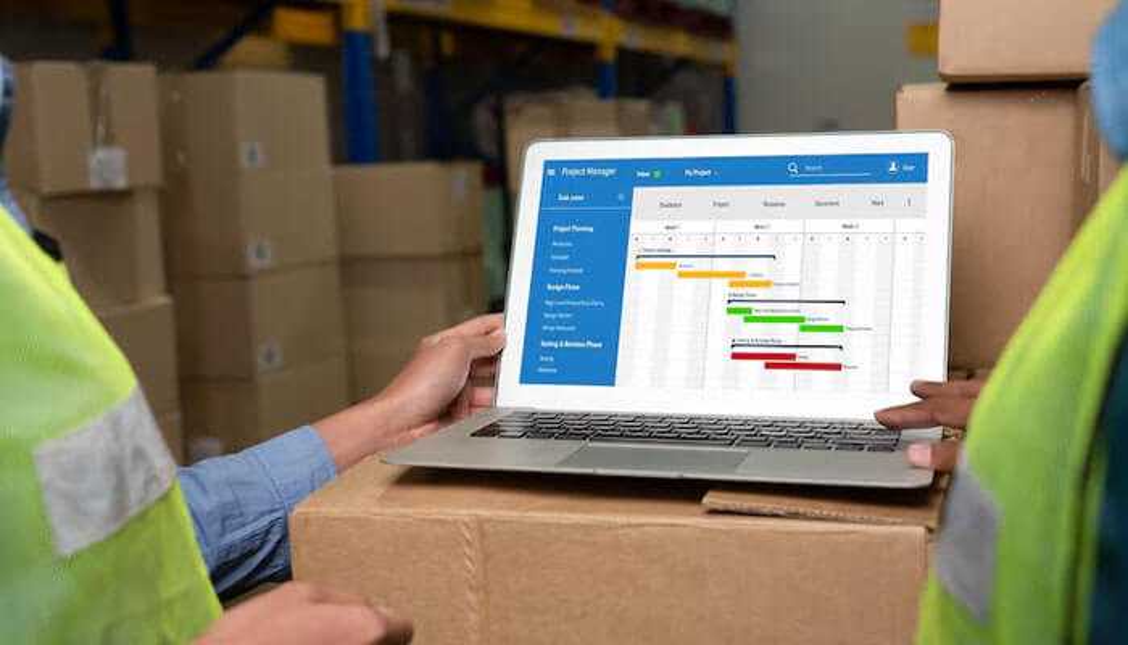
| longest extent of the laptop seen at (719,312) | 0.4 m |
| the laptop keyboard measured length | 0.3 m |
| the laptop seen at (719,312) observed depth | 1.5 m |
